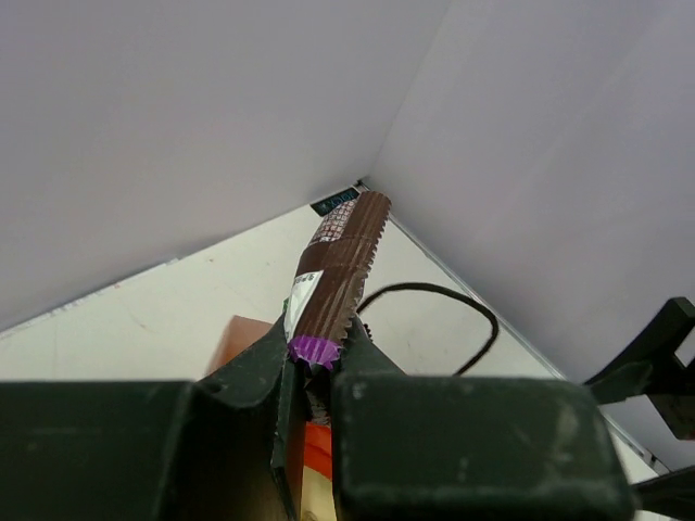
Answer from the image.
The spot at column 163, row 233 sits 54.8 cm from the camera.
Between the spot at column 365, row 45 and the spot at column 425, row 56, the lens is nearest to the spot at column 365, row 45.
Measured from the camera, the spot at column 199, row 256 is 61.2 cm away.
Of the spot at column 569, row 123 and the spot at column 305, row 393, the one farther from the camera is the spot at column 569, row 123.
The range from the camera to the spot at column 150, row 280 is 56.6 cm.
